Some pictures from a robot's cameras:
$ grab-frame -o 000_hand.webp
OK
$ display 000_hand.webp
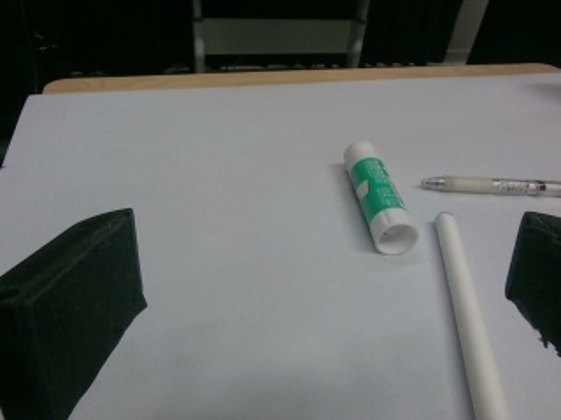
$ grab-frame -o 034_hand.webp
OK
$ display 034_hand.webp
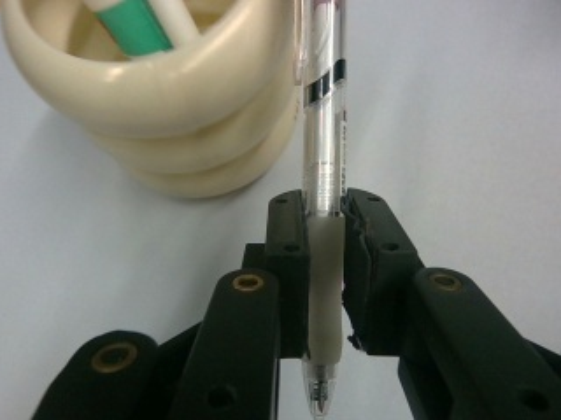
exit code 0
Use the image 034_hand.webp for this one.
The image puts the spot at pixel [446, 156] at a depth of 204 mm.
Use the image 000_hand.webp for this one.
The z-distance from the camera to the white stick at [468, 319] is 182 mm.
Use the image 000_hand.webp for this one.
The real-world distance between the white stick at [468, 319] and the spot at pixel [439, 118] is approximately 265 mm.
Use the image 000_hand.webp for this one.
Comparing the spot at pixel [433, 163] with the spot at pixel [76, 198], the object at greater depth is the spot at pixel [433, 163].
